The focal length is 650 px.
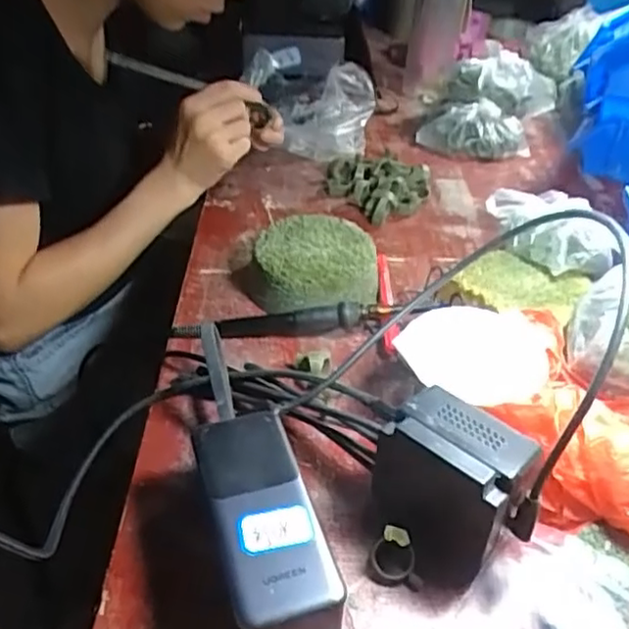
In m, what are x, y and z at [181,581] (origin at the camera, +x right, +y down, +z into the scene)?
(-0.074, 0.149, 0.356)

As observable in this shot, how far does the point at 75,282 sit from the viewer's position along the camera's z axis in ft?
1.948

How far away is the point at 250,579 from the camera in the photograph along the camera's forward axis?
30.4cm

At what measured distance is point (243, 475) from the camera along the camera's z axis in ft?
1.145

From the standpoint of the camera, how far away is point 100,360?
702 millimetres

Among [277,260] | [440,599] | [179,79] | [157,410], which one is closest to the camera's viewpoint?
[440,599]

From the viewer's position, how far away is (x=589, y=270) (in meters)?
0.534

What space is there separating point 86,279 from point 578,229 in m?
0.430

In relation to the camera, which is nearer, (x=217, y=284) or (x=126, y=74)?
(x=217, y=284)

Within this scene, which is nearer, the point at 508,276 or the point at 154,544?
the point at 154,544

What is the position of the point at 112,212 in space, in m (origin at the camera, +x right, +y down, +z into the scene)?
(-0.185, -0.093, 0.606)

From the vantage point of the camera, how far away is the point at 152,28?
595 millimetres

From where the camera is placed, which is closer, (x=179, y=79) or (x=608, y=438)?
(x=608, y=438)

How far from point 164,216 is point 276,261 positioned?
0.503 ft

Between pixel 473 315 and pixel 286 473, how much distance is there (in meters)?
0.195

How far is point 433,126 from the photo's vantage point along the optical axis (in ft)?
2.652

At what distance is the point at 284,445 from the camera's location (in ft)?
1.208

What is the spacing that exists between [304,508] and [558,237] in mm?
328

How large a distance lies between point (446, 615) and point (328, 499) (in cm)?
9.9

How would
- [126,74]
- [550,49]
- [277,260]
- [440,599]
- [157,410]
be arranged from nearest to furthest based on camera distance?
[440,599] < [157,410] < [277,260] < [126,74] < [550,49]

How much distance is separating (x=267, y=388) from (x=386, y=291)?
0.610 feet

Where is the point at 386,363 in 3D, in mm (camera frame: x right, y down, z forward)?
(56, 39, 504)

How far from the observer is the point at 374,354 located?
0.510 metres
